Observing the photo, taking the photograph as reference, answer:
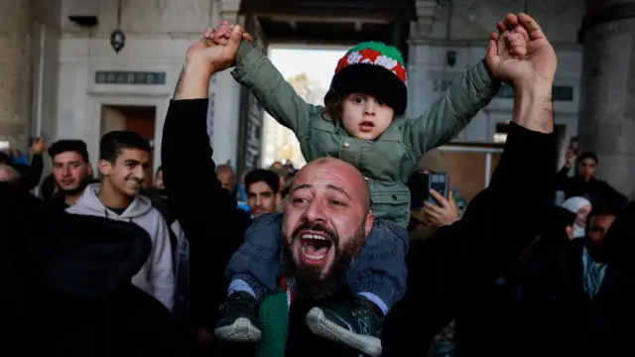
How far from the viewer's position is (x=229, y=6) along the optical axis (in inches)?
487

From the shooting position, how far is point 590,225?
4840 mm

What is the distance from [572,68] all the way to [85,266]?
11.3m

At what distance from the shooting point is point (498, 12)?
39.2ft

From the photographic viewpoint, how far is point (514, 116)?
6.81 ft

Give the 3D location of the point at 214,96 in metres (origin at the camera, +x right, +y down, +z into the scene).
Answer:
(-1.92, -1.53, 12.54)

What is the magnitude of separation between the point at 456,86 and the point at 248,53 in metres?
0.74

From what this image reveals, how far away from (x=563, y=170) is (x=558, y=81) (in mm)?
5021

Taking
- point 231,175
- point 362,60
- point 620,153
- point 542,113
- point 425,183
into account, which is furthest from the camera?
point 620,153

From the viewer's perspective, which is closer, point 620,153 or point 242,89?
point 620,153

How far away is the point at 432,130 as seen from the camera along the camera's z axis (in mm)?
2449

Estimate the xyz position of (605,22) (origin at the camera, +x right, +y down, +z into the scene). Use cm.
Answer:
(436, -237, 1018)

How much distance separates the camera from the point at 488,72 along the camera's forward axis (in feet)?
7.17

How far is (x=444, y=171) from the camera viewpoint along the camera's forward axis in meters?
4.46

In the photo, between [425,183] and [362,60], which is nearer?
[362,60]

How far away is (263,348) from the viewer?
6.55ft

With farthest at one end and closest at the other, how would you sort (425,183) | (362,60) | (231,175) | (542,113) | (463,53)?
(463,53) → (231,175) → (425,183) → (362,60) → (542,113)

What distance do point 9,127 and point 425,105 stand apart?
7042mm

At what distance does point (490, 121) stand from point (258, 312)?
34.1ft

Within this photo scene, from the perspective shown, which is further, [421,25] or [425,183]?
[421,25]

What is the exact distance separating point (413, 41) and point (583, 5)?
118 inches

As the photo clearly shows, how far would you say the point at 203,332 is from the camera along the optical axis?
390cm

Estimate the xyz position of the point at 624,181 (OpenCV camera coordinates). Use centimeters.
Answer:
(445, 5, 973)
